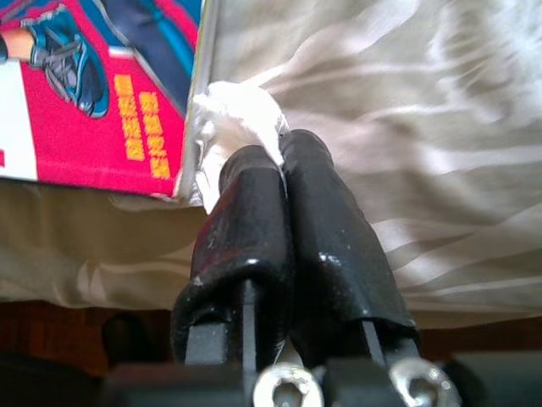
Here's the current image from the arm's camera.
Which of these two is further from the camera: the surface at (422, 270), the surface at (476, 82)?
Between the surface at (422, 270) and the surface at (476, 82), the one lying at greater depth is the surface at (422, 270).
Looking at this photo, what's the depth of the small white crumpled wad at (236, 109), in cm?
Seen from the camera, the small white crumpled wad at (236, 109) lies at a depth of 11.1 cm.
what depth is the surface at (138, 64) at
Answer in cm.
The distance from the camera to the surface at (138, 64) is 11.0 cm.
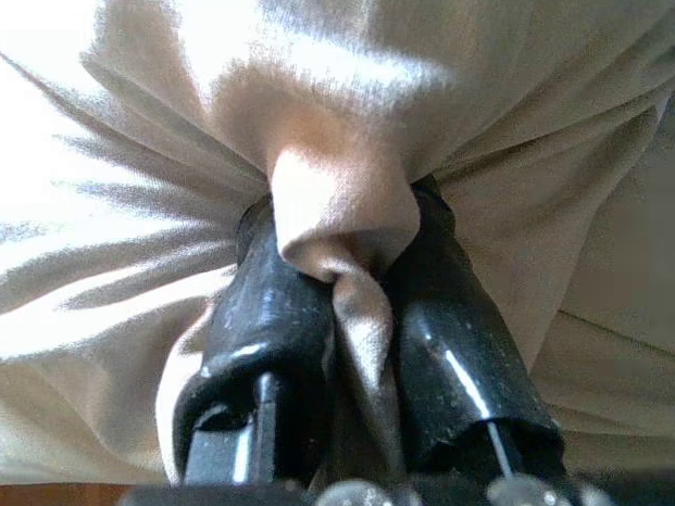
Which of these two is further from the camera: the surface at (95, 256), the pillowcase at (342, 228)?
Between the surface at (95, 256) and the pillowcase at (342, 228), the one lying at greater depth is the surface at (95, 256).
Looking at this photo, what's the depth of the surface at (112, 367), in cm?
Seen from the camera, the surface at (112, 367) lies at a depth of 8.4 cm.
what depth is the surface at (248, 119) at
Answer in cm.
The distance from the camera to the surface at (248, 119) is 6.1 cm.
